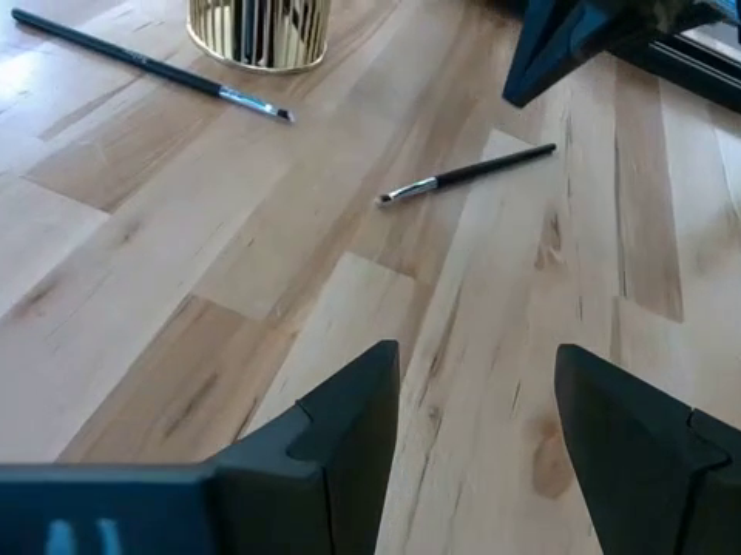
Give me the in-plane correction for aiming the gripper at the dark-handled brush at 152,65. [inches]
6.3 in left / 2.9 in up
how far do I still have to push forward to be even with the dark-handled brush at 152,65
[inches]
7.1 in
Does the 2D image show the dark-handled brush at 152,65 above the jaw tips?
yes
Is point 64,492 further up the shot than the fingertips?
no
